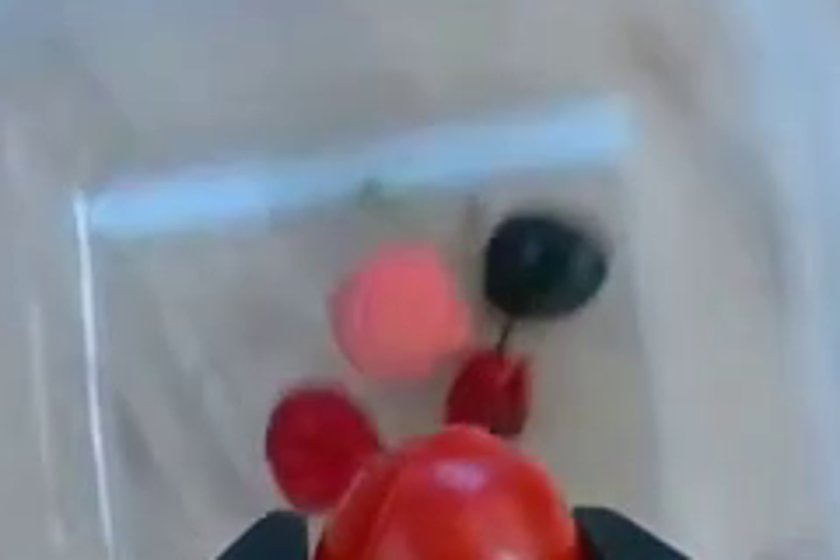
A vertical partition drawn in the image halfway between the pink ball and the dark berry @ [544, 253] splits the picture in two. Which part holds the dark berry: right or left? right
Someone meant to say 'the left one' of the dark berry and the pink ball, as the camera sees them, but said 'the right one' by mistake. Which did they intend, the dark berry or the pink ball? the pink ball
